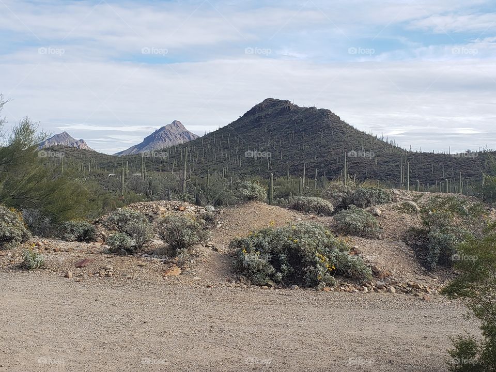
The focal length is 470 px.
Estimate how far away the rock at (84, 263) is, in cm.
995.3
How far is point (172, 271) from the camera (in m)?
9.531
